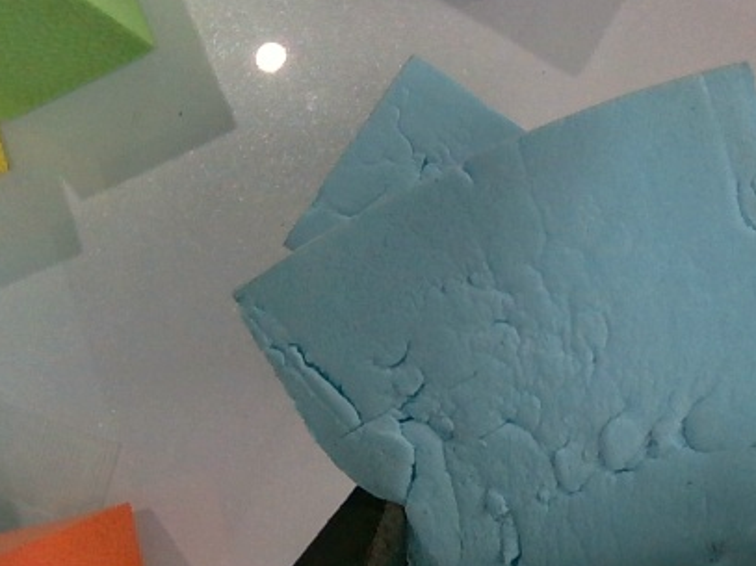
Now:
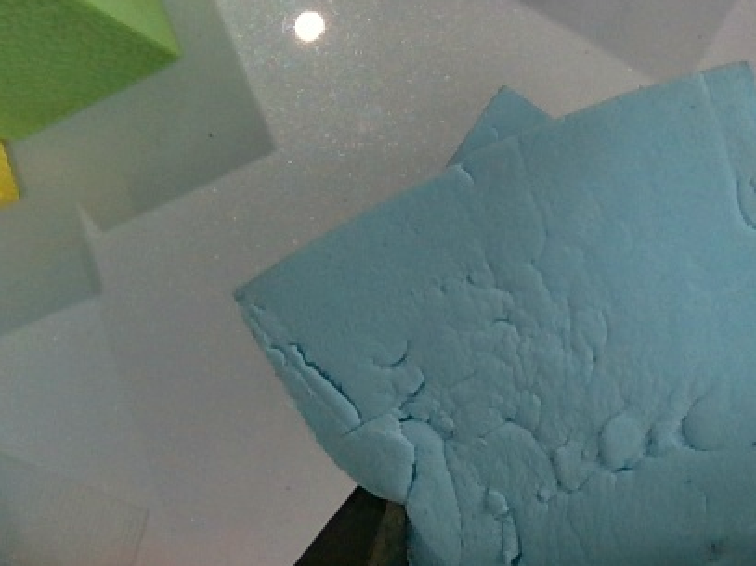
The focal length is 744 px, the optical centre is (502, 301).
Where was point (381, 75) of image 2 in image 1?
[328, 64]
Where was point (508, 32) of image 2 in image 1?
[435, 28]
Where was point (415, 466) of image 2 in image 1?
moved
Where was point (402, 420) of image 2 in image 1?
moved
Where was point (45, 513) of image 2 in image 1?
[26, 448]
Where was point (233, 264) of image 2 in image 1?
[198, 225]
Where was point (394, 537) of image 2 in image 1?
on the gripper
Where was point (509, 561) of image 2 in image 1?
moved
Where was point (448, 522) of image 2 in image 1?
moved
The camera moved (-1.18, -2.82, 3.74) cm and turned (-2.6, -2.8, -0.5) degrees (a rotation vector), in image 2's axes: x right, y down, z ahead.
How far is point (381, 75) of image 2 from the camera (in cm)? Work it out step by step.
Same point in image 1: (328, 64)
Lens distortion: small
With the camera's turn undone = (328, 64) rotated by (2.6, 2.8, 0.5) degrees = (366, 27)
Shift in y = 27 - 75 = -48 px
Pixels from centre = 27 - 301 = -274 px
Depth = (focal length · move down - pixels from centre · move ahead) / shift = (744 · (-2.82) - (-274) · 3.74) / (-48) = (-2098.08 - (-1024.76)) / (-48) = -1073.32 / (-48) = 22.4 cm
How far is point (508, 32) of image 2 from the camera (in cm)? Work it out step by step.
Same point in image 1: (435, 28)
Lens distortion: small
With the camera's turn undone = (435, 28) rotated by (2.6, 2.8, 0.5) degrees = (473, -10)
Shift in y = -10 - 32 = -42 px
Pixels from centre = -10 - 301 = -311 px
Depth = (focal length · move down - pixels from centre · move ahead) / shift = (744 · (-2.82) - (-311) · 3.74) / (-42) = (-2098.08 - (-1163.14)) / (-42) = -934.94 / (-42) = 22.3 cm
